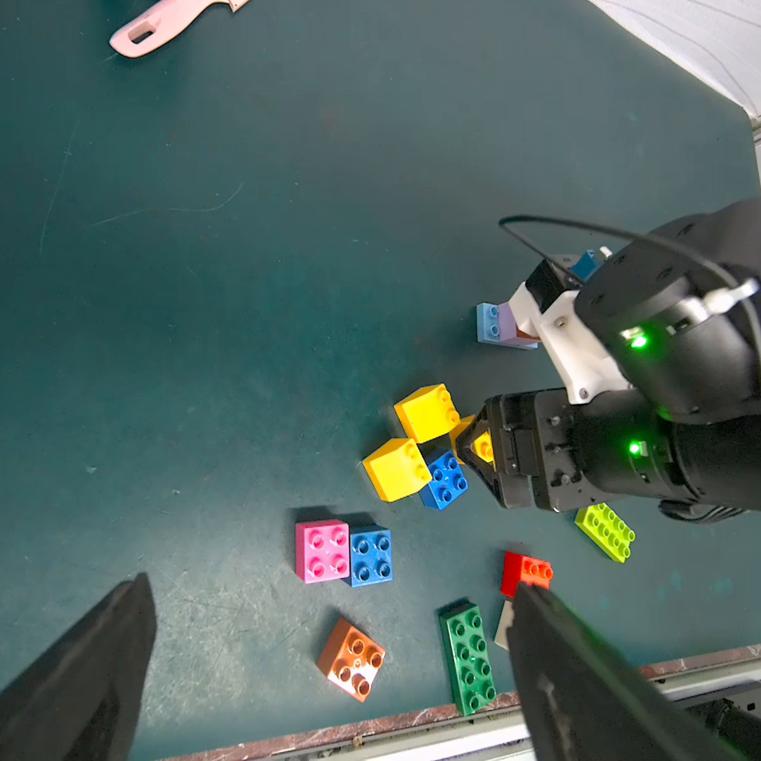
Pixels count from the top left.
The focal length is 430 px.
In this frame rotated by 180 degrees, is the orange brick at (350, 661) to the left or right of the pink knife at (151, 30)? Answer: Left.
If the pink knife at (151, 30) is struck on the side facing toward the orange brick at (350, 661), which way does it get knocked from the camera's view, left or right? Answer: Left.
